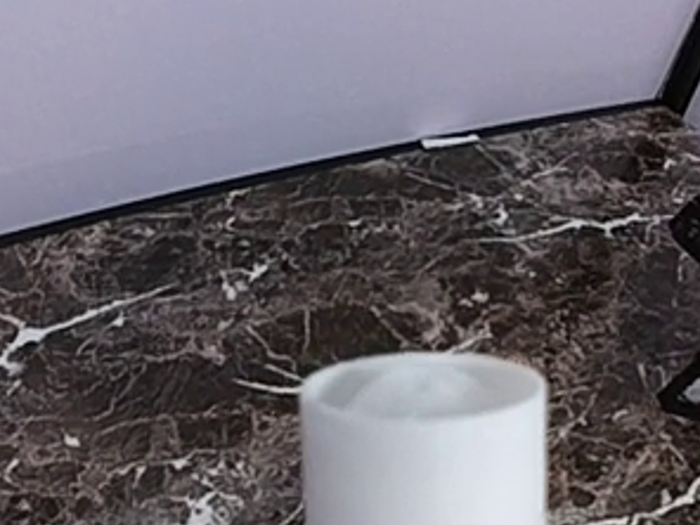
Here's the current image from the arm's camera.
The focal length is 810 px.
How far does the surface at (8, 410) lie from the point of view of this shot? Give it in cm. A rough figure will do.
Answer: 43 cm
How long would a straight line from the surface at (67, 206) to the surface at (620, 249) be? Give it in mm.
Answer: 443 mm
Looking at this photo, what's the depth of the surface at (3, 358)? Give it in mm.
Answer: 453 mm
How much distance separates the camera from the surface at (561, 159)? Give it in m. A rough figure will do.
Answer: 0.75 m
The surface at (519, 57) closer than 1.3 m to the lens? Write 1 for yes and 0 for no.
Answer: 1
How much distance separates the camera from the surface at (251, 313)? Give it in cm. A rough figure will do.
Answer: 52 cm
